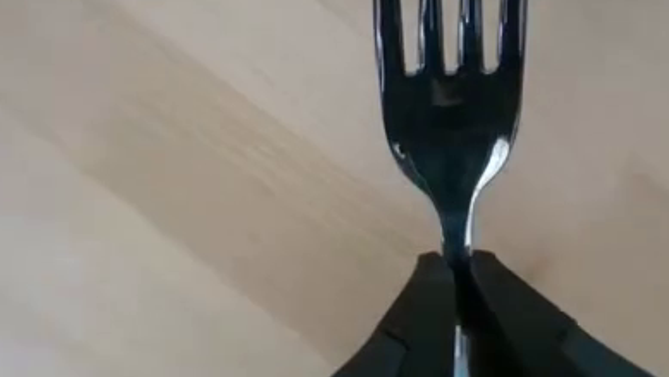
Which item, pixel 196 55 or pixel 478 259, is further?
pixel 196 55

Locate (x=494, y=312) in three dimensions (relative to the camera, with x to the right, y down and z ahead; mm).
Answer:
(22, 17, 75)

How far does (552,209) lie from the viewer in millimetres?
140

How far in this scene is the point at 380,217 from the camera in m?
0.15

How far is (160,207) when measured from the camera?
6.55 inches

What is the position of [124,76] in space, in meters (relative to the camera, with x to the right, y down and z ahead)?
(-0.059, -0.032, 0.167)

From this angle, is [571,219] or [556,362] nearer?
[556,362]

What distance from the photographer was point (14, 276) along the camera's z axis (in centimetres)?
17.8

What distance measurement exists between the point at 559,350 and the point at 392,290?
0.09 meters

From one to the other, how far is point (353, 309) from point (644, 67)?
0.329ft

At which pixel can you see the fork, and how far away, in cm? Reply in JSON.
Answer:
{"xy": [451, 133], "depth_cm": 10.2}

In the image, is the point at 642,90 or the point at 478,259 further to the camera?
the point at 642,90

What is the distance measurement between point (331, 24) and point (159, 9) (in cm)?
5.0

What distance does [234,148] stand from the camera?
160mm

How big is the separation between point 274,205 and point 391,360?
99 mm

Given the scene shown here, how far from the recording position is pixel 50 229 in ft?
0.57

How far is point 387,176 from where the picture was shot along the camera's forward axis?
150 mm

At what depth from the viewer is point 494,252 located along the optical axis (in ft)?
0.47
